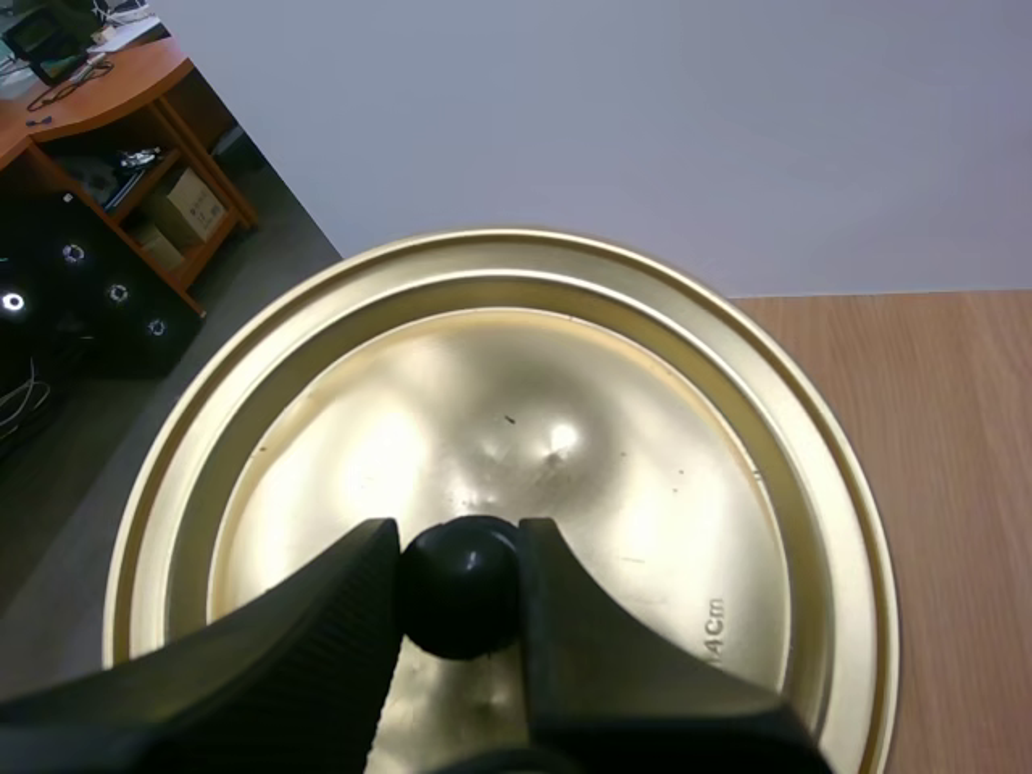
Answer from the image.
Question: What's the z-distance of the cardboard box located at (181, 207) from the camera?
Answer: about 203.2 centimetres

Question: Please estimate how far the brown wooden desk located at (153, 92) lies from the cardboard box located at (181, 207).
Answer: about 52.9 centimetres

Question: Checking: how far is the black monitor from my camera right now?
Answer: about 192.1 centimetres

